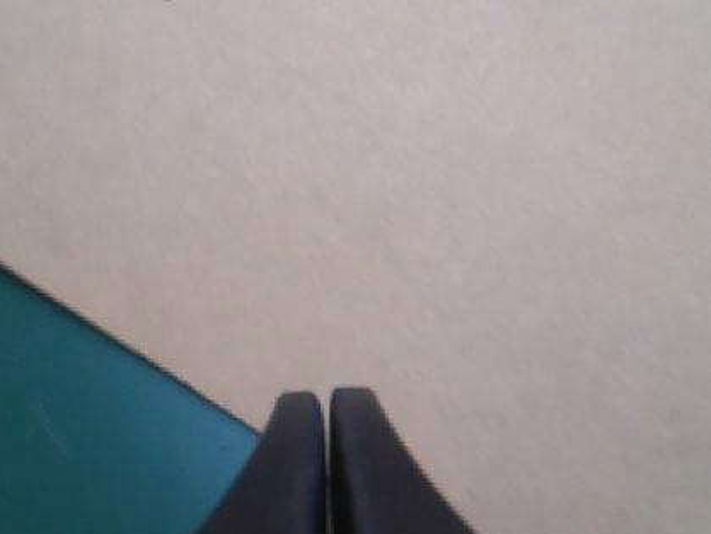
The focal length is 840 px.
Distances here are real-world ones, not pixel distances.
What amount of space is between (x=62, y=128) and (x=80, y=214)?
2.9cm

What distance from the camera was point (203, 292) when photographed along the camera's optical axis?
232mm

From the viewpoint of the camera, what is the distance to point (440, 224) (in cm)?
24.2

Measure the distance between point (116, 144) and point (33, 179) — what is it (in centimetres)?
2.6

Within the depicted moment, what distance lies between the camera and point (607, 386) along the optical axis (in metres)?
0.23

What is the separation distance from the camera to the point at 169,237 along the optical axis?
9.32 inches

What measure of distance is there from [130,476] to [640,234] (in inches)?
6.08

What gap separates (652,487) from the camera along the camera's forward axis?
0.22 m

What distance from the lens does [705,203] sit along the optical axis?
0.25 m

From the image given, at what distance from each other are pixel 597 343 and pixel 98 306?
13.6 centimetres

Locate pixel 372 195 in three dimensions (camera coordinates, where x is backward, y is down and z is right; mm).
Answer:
(-244, -21, 5)

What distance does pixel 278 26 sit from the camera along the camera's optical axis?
10.32 inches

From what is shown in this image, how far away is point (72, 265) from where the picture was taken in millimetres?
232

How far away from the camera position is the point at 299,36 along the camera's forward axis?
26.1 centimetres

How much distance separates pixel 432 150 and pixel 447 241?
0.03 m

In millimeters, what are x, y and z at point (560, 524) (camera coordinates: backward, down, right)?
(-217, 64, 51)

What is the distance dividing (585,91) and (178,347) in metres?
0.14

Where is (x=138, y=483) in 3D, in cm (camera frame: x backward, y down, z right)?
(-21.5, 5.5, -5.5)
